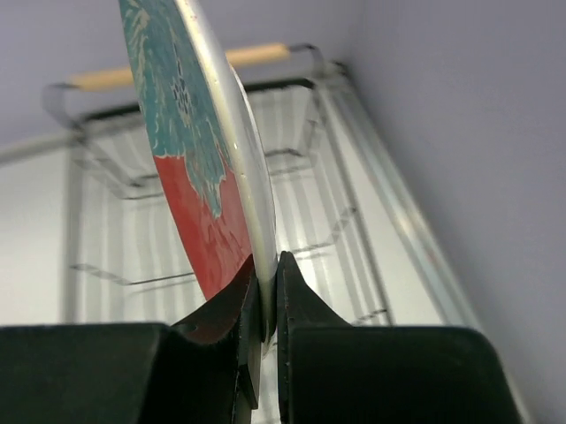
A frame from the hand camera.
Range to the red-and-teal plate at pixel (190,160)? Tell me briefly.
Roughly 22.6 cm from the viewpoint.
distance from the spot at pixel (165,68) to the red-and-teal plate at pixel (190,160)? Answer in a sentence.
I get 5.6 cm.
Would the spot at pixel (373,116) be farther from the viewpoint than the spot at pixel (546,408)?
yep
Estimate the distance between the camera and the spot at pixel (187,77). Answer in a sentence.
The spot at pixel (187,77) sits about 17.9 cm away.
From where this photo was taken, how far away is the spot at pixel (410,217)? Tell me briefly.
Estimated at 55.0 cm.
